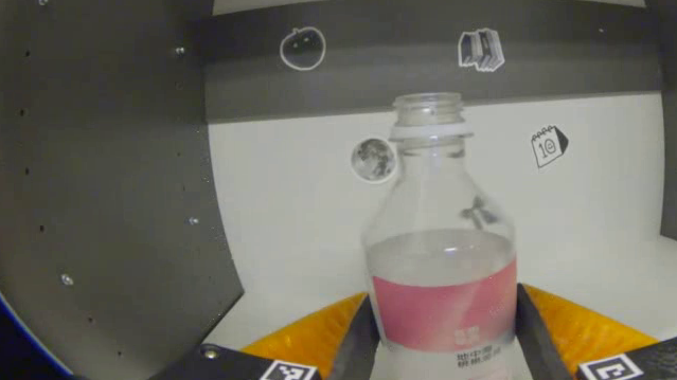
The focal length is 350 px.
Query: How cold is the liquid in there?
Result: I can't tell the liquid's temperature from a photo.
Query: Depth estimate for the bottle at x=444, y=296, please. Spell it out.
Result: four inches
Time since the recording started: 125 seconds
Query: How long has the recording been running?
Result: It has been running for 125 seconds.
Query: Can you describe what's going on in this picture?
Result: A clear, uncapped plastic bottle with a pink label stands between the orange and black fingers of a gripper. Behind it is a white and dark grey backdrop decorated with a few stickers, including one that looks like a moon and one like a calendar page. A dark panel dotted with screws and holes runs along the left side.
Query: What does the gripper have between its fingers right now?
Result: It has a clear plastic bottle with a pink label between its fingers.
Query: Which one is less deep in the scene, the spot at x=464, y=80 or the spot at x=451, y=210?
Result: the spot at x=451, y=210
